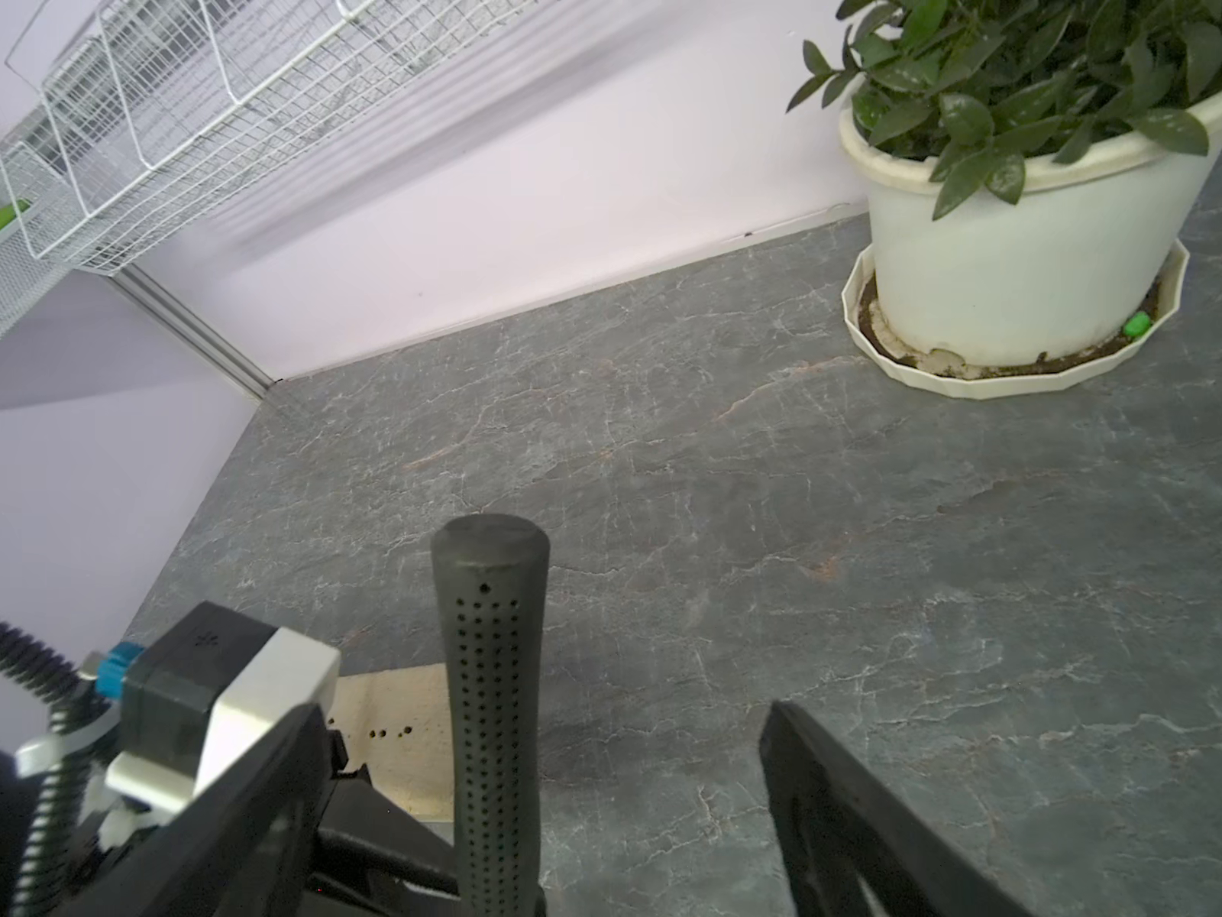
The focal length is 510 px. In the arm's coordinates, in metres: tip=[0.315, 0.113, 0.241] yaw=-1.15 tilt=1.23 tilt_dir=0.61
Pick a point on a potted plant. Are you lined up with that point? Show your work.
Potted plant: at (1036, 122)
Where the gripper would land if lowered straight down: (766, 858)
Gap right in the image: about 0.188 m
Gap up in the image: about 0.204 m
Image right, in the arm's axes = (cos(yaw), sin(yaw)) = (cos(-1.15), sin(-1.15)) = (0.408, -0.913)
Image up, in the arm's axes = (-sin(yaw), cos(yaw)) = (0.913, 0.408)
Move = gap right * image right + gap up * image up = 0.188 * (0.408, -0.913) + 0.204 * (0.913, 0.408) = (0.263, -0.088) m
Goal = tip + move = (0.315, 0.113) + (0.263, -0.088) = (0.578, 0.025) m
Length of the move = sqrt(0.263^2 + (-0.088)^2) = 0.277 m
Lined up (within 0.02 m)? 0.277 >= 0.02, so no
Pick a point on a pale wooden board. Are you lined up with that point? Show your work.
Pale wooden board: at (390, 701)
Where the gripper would land if lowered straight down: (766, 858)
Gap right in the image: about -0.217 m
Gap up in the image: about 0.083 m
Image right, in the arm's axes = (cos(yaw), sin(yaw)) = (cos(-1.15), sin(-1.15)) = (0.408, -0.913)
Image up, in the arm's axes = (-sin(yaw), cos(yaw)) = (0.913, 0.408)
Move = gap right * image right + gap up * image up = -0.217 * (0.408, -0.913) + 0.083 * (0.913, 0.408) = (-0.013, 0.232) m
Goal = tip + move = (0.315, 0.113) + (-0.013, 0.232) = (0.302, 0.345) m
Length of the move = sqrt((-0.013)^2 + 0.232^2) = 0.232 m
Lined up (within 0.02 m)? 0.232 >= 0.02, so no
